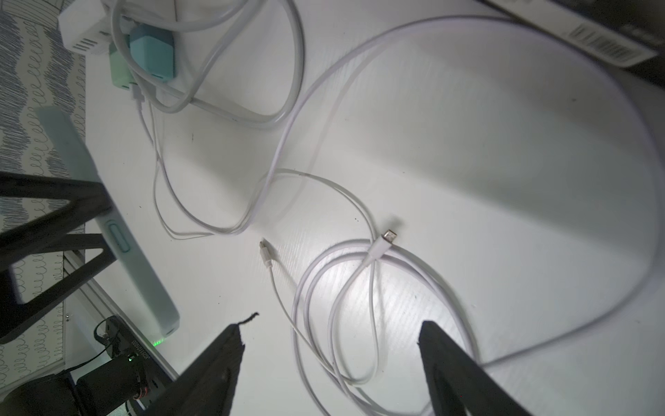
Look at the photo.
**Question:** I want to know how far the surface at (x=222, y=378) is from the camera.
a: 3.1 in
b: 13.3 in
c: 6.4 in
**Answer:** a

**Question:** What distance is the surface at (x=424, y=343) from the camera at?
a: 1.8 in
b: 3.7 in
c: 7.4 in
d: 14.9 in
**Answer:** b

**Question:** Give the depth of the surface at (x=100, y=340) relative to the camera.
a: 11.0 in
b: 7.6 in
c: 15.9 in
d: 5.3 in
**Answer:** c

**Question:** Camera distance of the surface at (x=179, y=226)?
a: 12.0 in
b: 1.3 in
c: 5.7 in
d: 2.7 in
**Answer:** a

